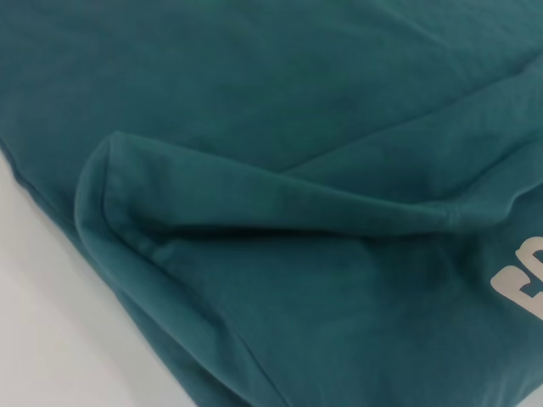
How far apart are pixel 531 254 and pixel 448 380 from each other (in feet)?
0.305

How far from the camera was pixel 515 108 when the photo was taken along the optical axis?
34.0 centimetres

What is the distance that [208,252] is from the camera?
0.801 feet

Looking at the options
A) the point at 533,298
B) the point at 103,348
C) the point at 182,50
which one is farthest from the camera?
the point at 182,50

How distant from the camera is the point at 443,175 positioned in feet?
0.985

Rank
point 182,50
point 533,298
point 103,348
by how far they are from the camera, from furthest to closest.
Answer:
point 182,50 → point 533,298 → point 103,348

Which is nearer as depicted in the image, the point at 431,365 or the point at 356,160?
the point at 431,365

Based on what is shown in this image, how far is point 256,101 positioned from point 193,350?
156 mm

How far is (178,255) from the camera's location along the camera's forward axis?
0.238 metres

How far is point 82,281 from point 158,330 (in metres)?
0.043

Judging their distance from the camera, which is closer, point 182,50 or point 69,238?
point 69,238

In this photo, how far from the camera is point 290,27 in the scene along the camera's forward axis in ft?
1.148

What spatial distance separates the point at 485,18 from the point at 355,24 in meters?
0.105

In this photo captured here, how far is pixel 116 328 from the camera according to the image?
0.226 metres

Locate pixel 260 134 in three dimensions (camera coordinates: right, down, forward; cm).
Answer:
(-0.3, -4.2, 29.7)

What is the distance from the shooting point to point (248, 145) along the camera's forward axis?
29.1 cm

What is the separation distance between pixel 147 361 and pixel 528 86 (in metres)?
0.301

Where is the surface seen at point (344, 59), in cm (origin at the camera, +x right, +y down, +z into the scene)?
(5.1, -9.7, 34.1)

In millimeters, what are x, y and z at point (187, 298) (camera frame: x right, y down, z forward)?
(-35, 41, 229)

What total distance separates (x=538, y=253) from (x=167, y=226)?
197 mm

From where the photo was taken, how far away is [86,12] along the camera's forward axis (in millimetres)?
320

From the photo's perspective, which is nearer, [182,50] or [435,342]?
[435,342]

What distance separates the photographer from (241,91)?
0.313 m
